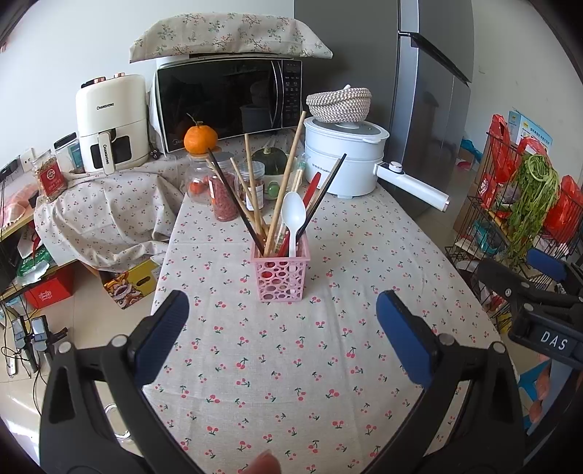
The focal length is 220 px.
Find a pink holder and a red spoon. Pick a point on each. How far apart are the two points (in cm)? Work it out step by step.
Pink holder: at (280, 279), depth ≈ 30.7 cm
Red spoon: at (312, 186), depth ≈ 33.3 cm
Offset across the image ≈ 14.2 cm
Depth offset = 33.3 − 30.7 = 2.6 cm
Straight-line distance = √(offset across the image² + depth offset²) = √(14.2² + 2.6²) = 14.4 cm
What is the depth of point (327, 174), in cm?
54.5
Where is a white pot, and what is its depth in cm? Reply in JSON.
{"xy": [361, 140], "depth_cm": 46.0}
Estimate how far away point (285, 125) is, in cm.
68.4
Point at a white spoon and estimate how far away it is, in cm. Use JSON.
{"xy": [292, 208], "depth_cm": 30.5}
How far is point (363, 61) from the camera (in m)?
0.560
